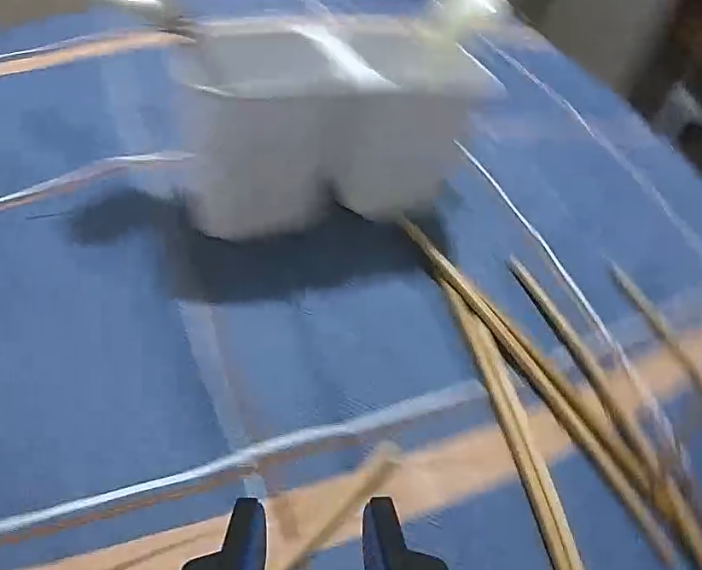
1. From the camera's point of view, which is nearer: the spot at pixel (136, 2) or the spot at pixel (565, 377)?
the spot at pixel (136, 2)
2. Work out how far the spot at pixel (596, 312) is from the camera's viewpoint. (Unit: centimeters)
29.5 centimeters
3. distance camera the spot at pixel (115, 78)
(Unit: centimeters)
37.4 centimeters
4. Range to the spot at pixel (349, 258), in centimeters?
27.9 centimeters
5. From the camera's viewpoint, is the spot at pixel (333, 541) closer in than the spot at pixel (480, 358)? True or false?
true
